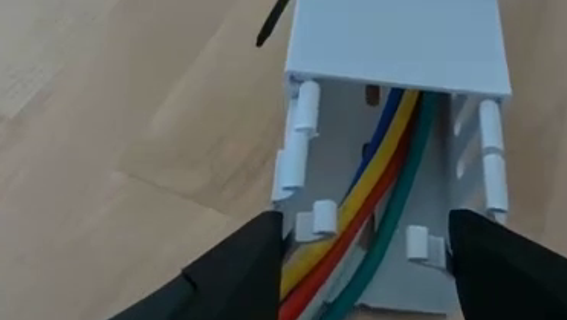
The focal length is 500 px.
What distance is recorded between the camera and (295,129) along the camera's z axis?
101mm

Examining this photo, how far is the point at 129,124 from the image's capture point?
169 mm

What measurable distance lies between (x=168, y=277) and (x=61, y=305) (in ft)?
0.095

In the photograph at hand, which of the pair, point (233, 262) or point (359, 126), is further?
point (359, 126)

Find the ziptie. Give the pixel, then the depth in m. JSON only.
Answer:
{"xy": [280, 2], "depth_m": 0.194}

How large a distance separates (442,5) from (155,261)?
0.338ft

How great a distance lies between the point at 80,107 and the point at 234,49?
5.6 cm

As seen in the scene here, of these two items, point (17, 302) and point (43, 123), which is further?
point (43, 123)

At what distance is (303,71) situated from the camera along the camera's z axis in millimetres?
104

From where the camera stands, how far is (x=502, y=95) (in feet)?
0.339

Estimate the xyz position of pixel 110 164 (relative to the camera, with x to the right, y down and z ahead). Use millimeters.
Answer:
(-54, 1, 161)

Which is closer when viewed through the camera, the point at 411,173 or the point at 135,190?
the point at 411,173

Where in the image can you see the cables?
[344,242]

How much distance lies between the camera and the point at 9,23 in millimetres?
195

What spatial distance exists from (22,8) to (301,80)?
0.147m

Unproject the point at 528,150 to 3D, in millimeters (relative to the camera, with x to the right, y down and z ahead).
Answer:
(80, -3, 154)

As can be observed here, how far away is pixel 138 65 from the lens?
0.182 meters

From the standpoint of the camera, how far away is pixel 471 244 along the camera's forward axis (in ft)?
0.299

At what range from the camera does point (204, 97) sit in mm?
173
